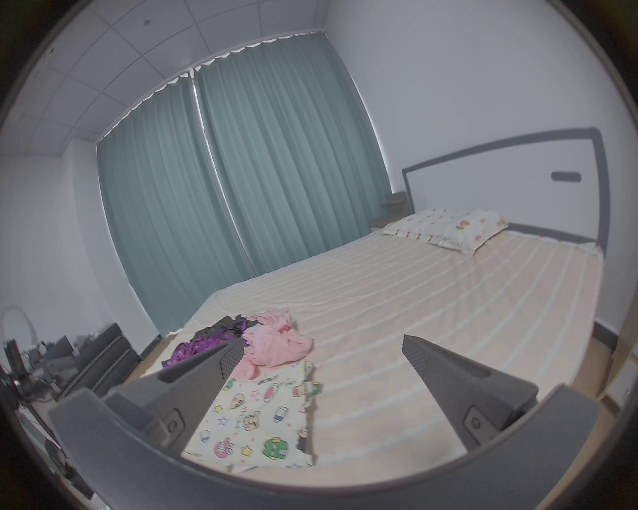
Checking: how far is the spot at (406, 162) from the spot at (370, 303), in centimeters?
134.9cm
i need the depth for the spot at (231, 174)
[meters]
1.420m
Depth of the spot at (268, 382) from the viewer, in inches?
13.8in
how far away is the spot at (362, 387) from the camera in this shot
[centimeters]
30.5cm
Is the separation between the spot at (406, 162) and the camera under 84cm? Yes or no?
no
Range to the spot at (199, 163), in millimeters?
1330mm
